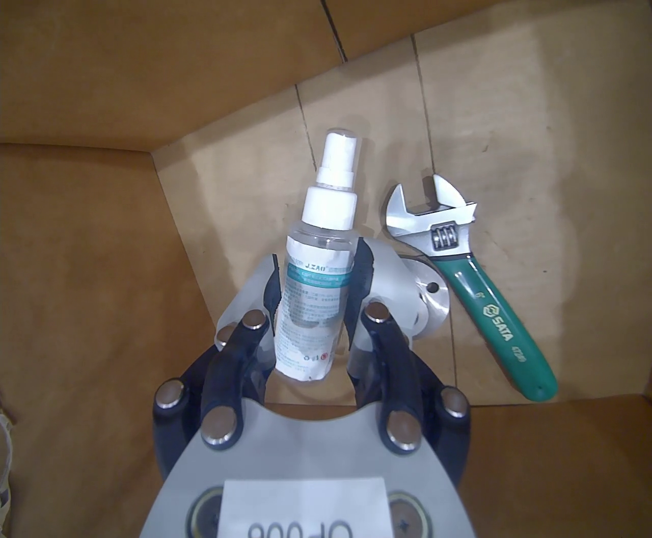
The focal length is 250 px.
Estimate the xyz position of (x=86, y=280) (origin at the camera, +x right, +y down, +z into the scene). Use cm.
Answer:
(-12.3, 1.0, 12.4)

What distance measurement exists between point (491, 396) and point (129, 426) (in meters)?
0.22

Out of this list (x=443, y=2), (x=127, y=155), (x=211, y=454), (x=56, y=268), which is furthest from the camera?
(x=127, y=155)

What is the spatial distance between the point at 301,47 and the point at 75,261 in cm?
15.1

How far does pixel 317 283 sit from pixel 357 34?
0.357 ft

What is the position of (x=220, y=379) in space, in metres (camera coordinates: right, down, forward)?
(-0.027, 0.033, 0.067)

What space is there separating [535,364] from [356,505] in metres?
0.14

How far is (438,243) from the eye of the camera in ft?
0.41

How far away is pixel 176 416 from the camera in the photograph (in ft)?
0.20

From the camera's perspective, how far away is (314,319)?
116 millimetres

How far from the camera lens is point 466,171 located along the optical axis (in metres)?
0.12

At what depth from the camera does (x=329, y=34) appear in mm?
95

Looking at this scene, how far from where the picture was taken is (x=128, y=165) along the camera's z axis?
0.15m

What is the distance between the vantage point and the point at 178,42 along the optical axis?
0.08m

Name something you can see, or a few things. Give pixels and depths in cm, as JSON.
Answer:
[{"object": "metal flange", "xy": [431, 301], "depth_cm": 13.5}, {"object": "green-handled wrench", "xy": [473, 301], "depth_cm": 12.7}, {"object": "spray bottle", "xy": [315, 305], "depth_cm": 11.4}]

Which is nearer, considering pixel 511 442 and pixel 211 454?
pixel 211 454

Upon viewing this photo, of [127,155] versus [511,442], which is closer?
[511,442]

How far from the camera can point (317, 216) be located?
0.11 meters
